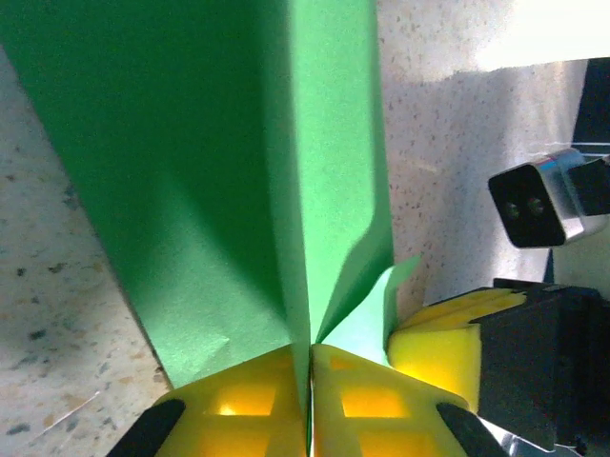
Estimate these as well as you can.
Input: The spot at pixel 388,19 or the spot at pixel 147,129, which one's closer?
Output: the spot at pixel 147,129
Input: How far from the camera would you say the spot at pixel 534,118 is? No need to be exact.
Output: roughly 33 cm
Input: If you measured from the camera, would the spot at pixel 265,403 or the spot at pixel 324,238 be closer?
Output: the spot at pixel 265,403
Input: Tell me the distance between the camera and the spot at pixel 131,67. No need to be exact.
Output: roughly 6 cm
Input: How far does the spot at pixel 292,366 lie from the point of view of this shot? No need to be exact.
Output: roughly 8 cm
